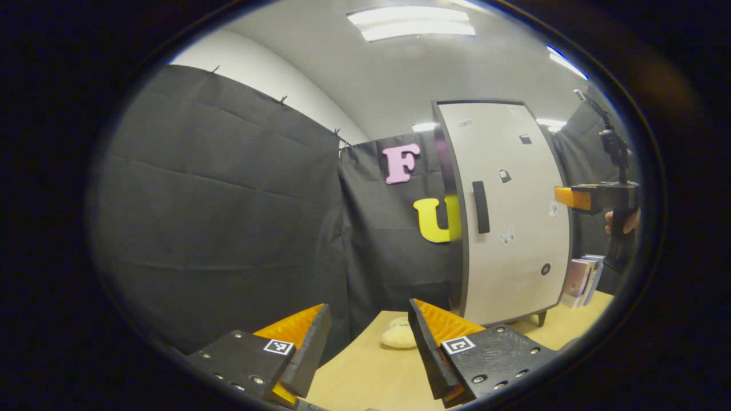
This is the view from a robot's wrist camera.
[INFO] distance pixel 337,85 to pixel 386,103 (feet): 3
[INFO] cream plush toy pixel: 398,335
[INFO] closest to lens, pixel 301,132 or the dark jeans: not in view
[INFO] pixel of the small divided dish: not found
